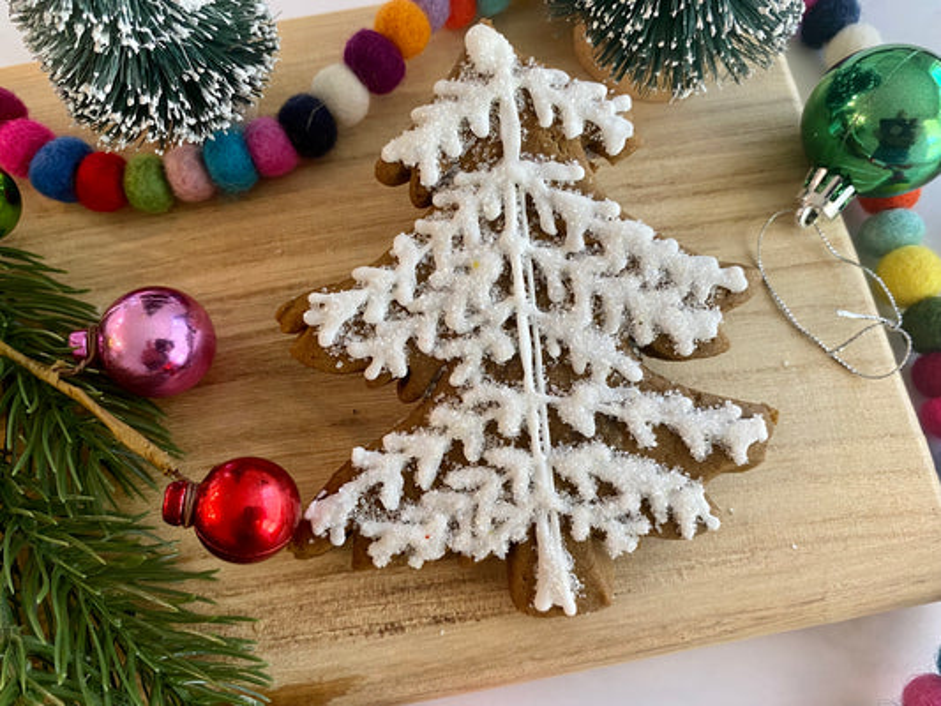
Prompt: Hey, how wide's the pink glass ornament near column 150, row 341?
Response: 2.1 centimetres

Prompt: What is the distance between the camera and the red felt ball near column 890, row 202?
Options: 28.1 centimetres | 13.9 centimetres
Response: 28.1 centimetres

Prompt: Check whether the width of the gingerbread tree cookie near column 523, row 348 is under 10 centimetres.
Options: No | Yes
Response: Yes

Prompt: How far does the gingerbread tree cookie near column 523, row 348 lie from the point of view of this shot?
Options: 69.2 centimetres | 40.5 centimetres | 23.7 centimetres | 13.9 centimetres
Response: 23.7 centimetres

Prompt: What's your best estimate of how long the teal felt ball near column 890, row 232 is?
Response: 1.5 centimetres

